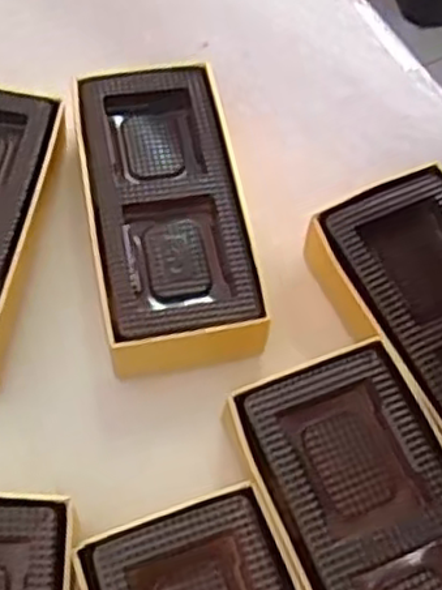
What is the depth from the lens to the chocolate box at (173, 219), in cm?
31.8
